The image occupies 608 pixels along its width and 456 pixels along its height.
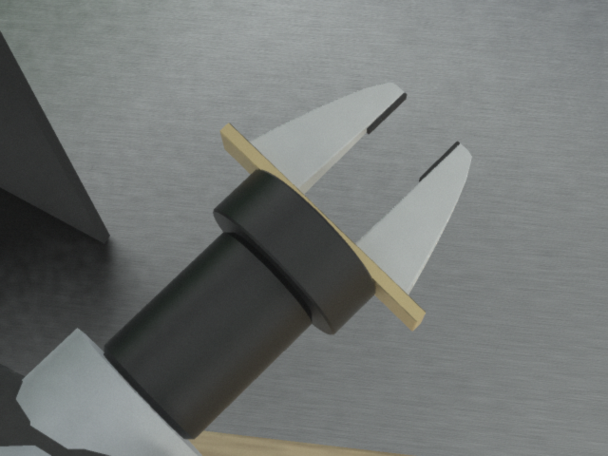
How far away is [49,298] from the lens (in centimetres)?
152.2

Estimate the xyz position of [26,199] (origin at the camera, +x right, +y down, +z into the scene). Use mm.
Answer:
(-388, -39, 1578)

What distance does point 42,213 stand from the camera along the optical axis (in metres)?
1.578

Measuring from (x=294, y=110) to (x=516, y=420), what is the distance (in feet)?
1.761

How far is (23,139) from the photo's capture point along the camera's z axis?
4.390ft

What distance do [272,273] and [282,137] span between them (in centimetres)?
6.8

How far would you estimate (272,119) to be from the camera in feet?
5.304

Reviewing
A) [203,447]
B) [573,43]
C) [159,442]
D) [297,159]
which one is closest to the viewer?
[159,442]

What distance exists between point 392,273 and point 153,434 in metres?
0.120

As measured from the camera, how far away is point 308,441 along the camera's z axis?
4.636 ft

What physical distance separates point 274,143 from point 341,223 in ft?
3.438

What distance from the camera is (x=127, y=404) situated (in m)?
0.434

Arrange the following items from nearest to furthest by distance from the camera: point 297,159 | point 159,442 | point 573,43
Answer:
1. point 159,442
2. point 297,159
3. point 573,43

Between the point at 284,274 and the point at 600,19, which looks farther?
the point at 600,19

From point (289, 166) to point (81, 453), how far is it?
15.0cm

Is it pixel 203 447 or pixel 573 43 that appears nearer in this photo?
pixel 203 447

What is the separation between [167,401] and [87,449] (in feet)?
0.122

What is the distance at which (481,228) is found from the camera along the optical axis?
1.520 metres

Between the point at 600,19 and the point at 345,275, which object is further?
the point at 600,19

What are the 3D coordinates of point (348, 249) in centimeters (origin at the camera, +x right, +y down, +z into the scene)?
(1.8, 0.9, 45.6)

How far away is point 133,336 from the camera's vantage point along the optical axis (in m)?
0.458

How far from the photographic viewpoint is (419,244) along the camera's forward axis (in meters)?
0.482

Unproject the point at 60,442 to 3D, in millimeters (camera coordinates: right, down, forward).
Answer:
(-93, 81, 430)
